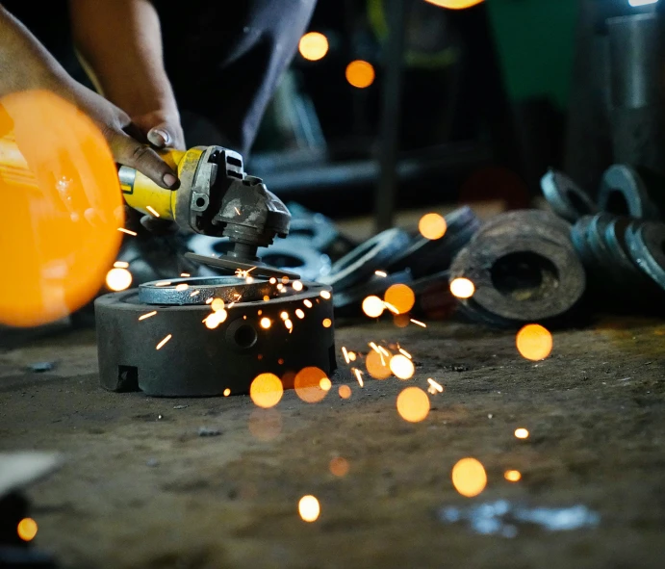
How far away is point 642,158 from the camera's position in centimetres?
377

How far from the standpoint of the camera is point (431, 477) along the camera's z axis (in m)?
1.45

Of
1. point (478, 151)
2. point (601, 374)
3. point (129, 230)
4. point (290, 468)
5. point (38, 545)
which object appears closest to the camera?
point (38, 545)

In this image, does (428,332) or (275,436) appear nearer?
(275,436)

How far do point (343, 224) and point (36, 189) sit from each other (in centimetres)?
461

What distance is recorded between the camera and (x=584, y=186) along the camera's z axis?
4488mm

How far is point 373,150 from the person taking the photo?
881 cm

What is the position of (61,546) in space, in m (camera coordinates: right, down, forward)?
(-0.42, 0.40, 1.22)

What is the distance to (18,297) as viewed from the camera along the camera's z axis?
130 inches

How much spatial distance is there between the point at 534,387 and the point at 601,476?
0.68m

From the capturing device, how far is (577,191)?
357 cm

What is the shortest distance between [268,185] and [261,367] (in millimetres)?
4702

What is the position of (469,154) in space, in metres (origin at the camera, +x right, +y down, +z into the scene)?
(1.22, -1.16, 7.04)

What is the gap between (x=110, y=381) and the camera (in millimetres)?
2223

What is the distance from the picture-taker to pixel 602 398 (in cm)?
193

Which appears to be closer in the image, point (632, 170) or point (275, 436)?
point (275, 436)

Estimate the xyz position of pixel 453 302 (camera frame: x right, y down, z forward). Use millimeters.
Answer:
(499, 75, 3254)

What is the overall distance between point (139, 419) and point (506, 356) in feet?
3.86

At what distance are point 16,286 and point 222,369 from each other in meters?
1.58

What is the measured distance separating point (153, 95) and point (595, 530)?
2.20 meters

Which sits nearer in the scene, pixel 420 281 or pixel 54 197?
pixel 54 197

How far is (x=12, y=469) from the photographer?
1372 millimetres

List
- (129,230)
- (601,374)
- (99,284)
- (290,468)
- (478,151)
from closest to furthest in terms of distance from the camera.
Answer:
(290,468) → (601,374) → (129,230) → (99,284) → (478,151)
